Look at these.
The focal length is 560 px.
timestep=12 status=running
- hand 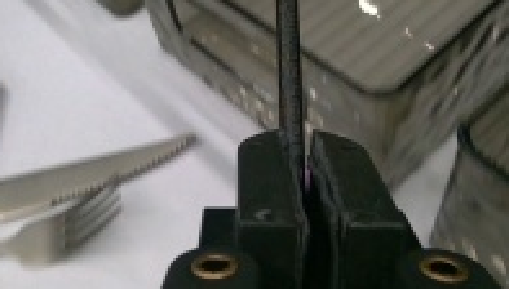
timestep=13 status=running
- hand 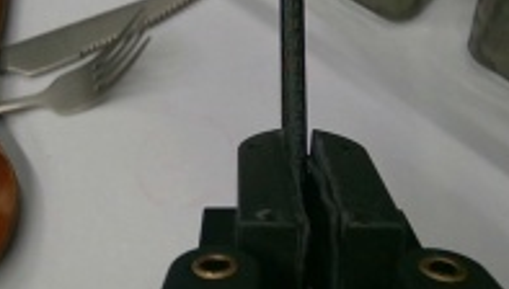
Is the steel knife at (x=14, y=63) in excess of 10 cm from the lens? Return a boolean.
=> true
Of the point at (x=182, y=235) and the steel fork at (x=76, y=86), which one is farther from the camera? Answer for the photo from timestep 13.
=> the steel fork at (x=76, y=86)
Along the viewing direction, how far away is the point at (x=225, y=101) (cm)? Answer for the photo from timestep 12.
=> Looks like 27.6 cm.
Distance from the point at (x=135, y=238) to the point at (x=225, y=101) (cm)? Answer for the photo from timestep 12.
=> Best guess: 8.0 cm.
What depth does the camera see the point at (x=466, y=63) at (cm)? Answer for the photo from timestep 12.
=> Maybe 20.2 cm.
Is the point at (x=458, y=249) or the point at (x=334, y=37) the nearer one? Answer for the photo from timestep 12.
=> The closer one is the point at (x=458, y=249).
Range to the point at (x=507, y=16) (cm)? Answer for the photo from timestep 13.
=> About 18.1 cm.
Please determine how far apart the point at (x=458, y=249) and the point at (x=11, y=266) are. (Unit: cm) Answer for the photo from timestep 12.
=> approx 18.2 cm
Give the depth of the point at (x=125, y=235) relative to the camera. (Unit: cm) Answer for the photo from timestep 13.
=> Depth: 20.9 cm.
